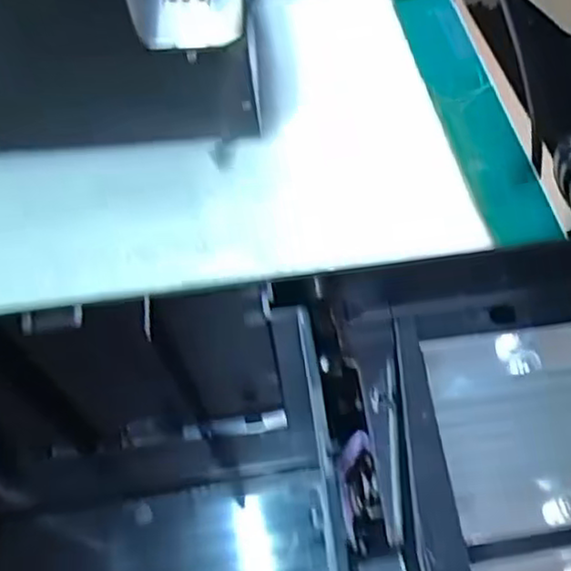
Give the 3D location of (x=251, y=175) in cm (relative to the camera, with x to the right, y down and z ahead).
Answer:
(-1.8, -6.6, 41.8)

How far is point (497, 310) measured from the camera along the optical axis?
0.259m

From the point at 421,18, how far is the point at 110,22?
0.242 m

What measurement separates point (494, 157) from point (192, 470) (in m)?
0.262

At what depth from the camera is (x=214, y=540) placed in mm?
317

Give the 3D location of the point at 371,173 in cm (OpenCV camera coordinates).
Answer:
(5.5, -7.0, 42.5)

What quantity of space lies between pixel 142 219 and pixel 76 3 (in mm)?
118

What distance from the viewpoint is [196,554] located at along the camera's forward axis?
1.031ft

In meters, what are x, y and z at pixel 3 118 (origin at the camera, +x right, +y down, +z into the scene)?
(-0.156, -0.094, 0.416)

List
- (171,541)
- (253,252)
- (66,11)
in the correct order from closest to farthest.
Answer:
(171,541) → (66,11) → (253,252)

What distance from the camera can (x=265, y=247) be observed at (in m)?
0.403

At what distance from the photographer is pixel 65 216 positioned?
42.3 centimetres

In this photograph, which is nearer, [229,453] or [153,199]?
[229,453]

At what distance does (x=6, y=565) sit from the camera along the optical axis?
0.314 metres

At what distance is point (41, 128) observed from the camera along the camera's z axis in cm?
42.5

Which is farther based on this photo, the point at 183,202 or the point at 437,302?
the point at 183,202

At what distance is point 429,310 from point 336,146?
0.197 metres

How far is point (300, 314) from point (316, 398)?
2.9 cm

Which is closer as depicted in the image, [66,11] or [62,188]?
[66,11]

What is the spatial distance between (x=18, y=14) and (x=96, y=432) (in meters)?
0.205

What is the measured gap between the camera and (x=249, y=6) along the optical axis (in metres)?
0.411

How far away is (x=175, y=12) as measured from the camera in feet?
1.304

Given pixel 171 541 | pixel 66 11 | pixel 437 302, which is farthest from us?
pixel 66 11
